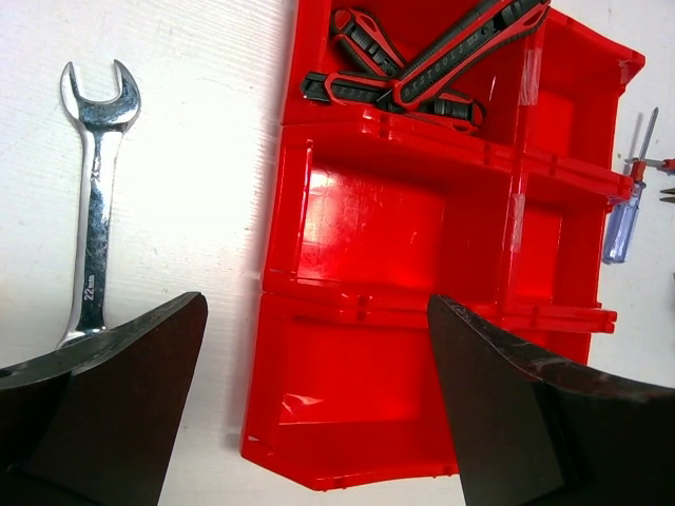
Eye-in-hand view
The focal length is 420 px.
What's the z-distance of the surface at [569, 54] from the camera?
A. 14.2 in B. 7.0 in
A
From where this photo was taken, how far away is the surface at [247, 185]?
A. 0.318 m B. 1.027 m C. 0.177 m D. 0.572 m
A
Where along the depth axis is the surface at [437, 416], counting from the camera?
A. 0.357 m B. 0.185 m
A
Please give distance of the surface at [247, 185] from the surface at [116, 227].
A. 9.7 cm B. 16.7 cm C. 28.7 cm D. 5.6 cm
A
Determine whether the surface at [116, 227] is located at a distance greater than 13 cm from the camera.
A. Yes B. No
A
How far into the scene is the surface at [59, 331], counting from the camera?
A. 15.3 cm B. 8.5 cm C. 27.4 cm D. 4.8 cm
C
